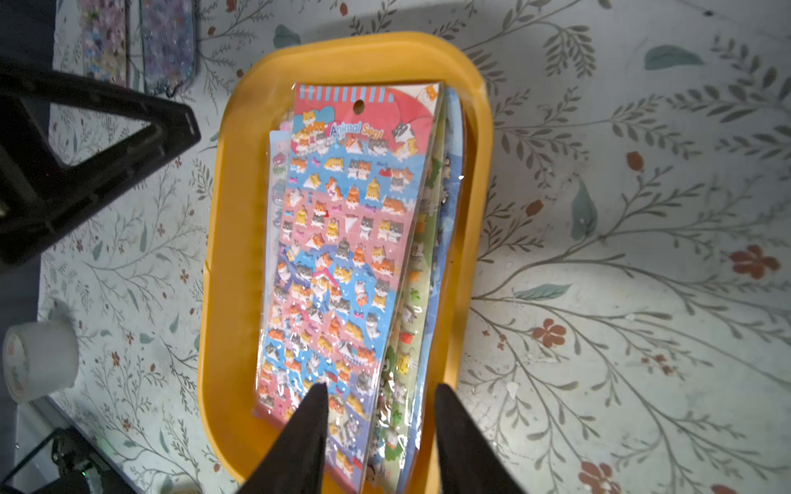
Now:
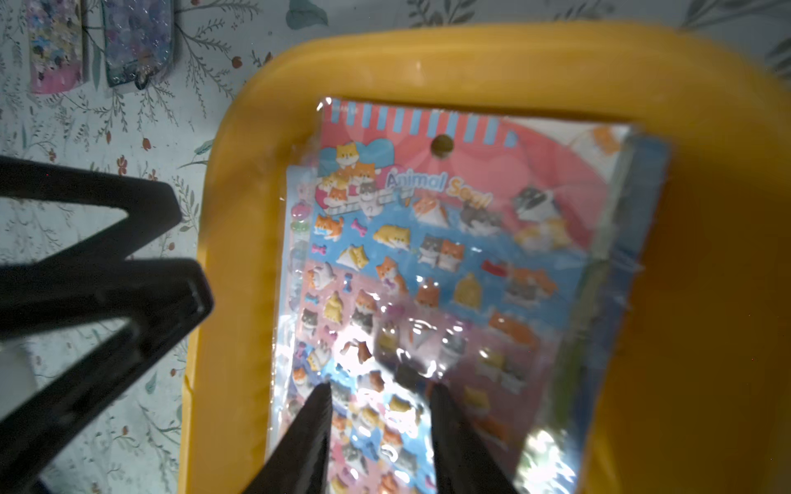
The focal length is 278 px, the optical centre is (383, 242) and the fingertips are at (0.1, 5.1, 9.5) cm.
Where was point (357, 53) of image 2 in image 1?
[305, 55]
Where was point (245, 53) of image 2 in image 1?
[245, 66]
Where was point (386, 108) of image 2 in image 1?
[330, 87]
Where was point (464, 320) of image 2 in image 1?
[372, 207]
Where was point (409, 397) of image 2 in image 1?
[345, 263]
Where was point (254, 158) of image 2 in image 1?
[248, 125]
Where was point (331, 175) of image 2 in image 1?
[299, 131]
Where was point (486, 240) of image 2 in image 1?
[380, 157]
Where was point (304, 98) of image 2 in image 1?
[279, 86]
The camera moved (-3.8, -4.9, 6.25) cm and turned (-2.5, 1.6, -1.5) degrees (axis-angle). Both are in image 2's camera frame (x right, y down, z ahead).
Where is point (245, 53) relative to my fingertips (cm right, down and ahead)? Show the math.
In image 1: (245, 66)
Lens distortion: small, but non-square pixels can throw off triangulation
Estimated depth ~ 18.0 cm
Right of the camera ~ -8.9 cm
Down from the camera ~ -11.4 cm
From the fingertips = (right, down, depth) - fingertips = (-8.9, -11.4, 18.0) - (0.1, 5.1, 9.5) = (-9.0, -16.5, 8.5) cm
Would closing now pinch that exact spot? no
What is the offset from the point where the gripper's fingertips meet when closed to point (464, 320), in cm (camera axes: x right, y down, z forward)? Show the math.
In image 1: (372, 207)
Lens distortion: small
With the camera's turn undone = (372, 207) rotated by (2.5, -1.6, 1.5) degrees = (365, 194)
Shift in y = 194 - 320 = -126 px
Pixels from centre = 194 - 242 = -48 px
Depth = (focal length * move down - pixels from centre * move ahead) / shift = (278 * (-4.9) - (-48) * 6.25) / (-126) = (-1362.2 - (-300)) / (-126) = -1062.2 / (-126) = 8.4 cm
Right of the camera ~ 2.5 cm
Down from the camera ~ 2.2 cm
From the fingertips = (right, down, depth) - fingertips = (2.5, 2.2, 8.4) - (0.1, 5.1, 9.5) = (2.4, -2.9, -1.1) cm
Would closing now pinch that exact spot? no
